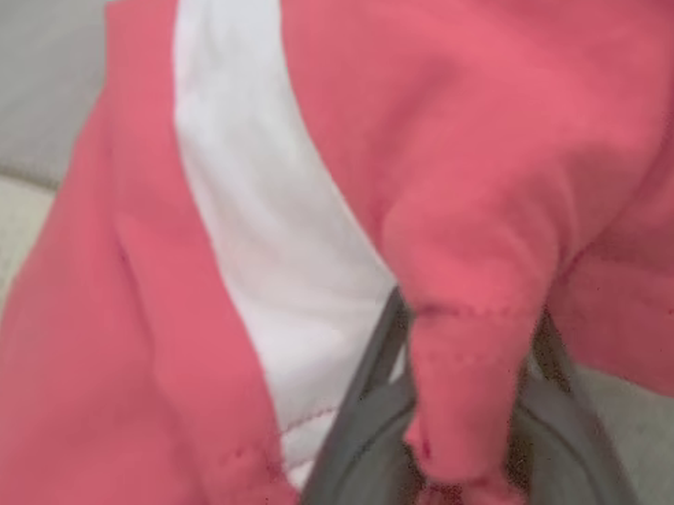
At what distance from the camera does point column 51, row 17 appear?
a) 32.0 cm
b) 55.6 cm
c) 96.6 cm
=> c) 96.6 cm
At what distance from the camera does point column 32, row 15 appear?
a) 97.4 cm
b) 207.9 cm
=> a) 97.4 cm
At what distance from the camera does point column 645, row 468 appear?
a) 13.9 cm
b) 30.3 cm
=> a) 13.9 cm
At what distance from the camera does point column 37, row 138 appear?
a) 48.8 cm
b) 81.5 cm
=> b) 81.5 cm
